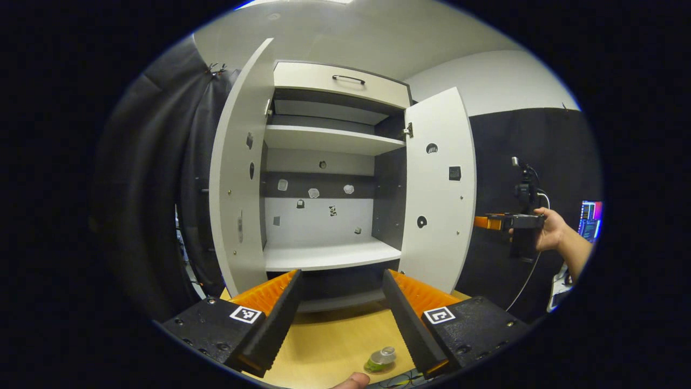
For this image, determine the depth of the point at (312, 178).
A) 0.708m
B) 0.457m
A

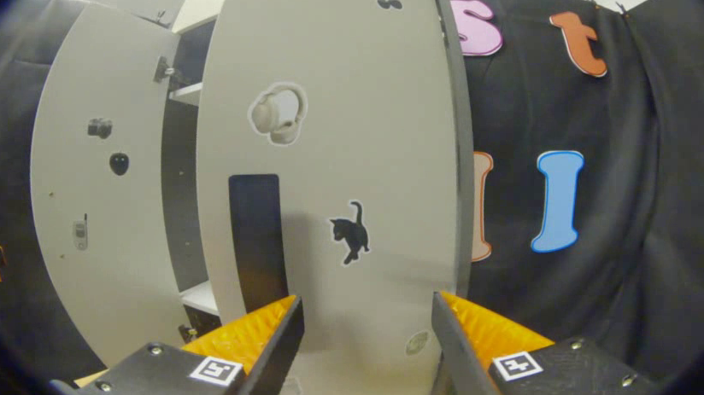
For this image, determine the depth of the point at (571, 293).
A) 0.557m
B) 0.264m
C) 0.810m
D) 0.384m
A

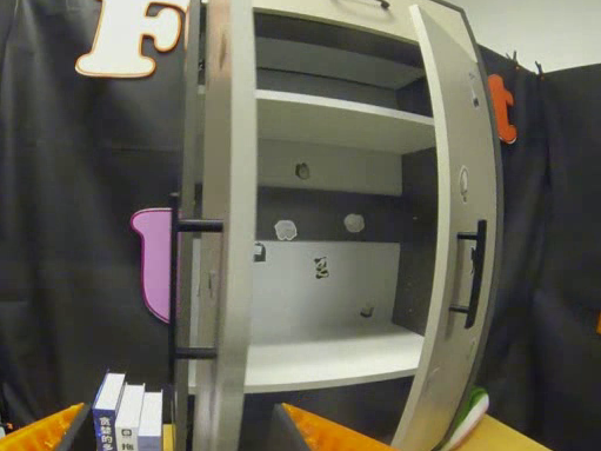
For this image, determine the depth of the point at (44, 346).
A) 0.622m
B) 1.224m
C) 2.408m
A

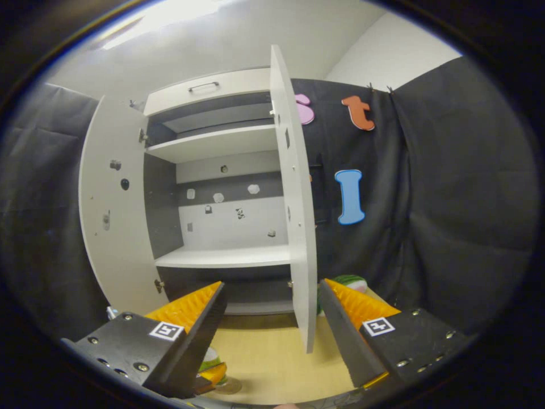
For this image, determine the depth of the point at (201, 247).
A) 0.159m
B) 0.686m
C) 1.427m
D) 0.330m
B

